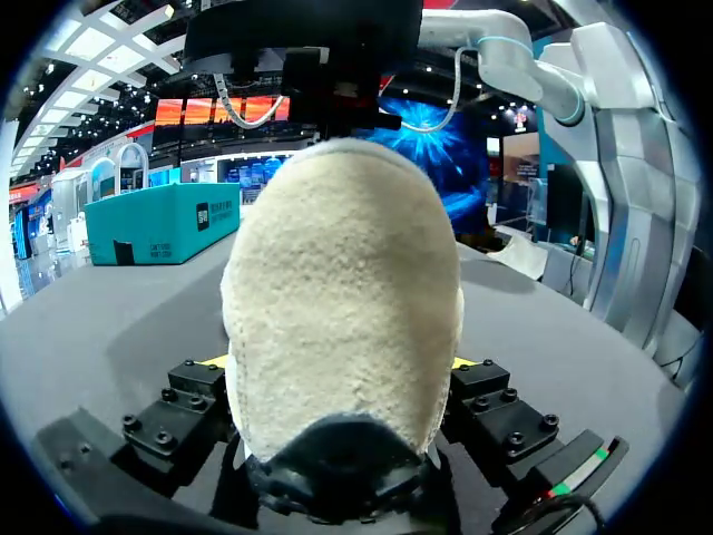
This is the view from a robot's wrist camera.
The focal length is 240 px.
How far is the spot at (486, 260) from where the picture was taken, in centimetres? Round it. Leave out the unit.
42
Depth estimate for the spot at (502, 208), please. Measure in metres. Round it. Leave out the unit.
3.85
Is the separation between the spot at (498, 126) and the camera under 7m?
yep
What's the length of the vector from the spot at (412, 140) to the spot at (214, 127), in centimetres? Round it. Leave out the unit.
462
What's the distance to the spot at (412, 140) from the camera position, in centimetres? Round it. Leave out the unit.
220
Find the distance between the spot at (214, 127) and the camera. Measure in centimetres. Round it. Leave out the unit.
408
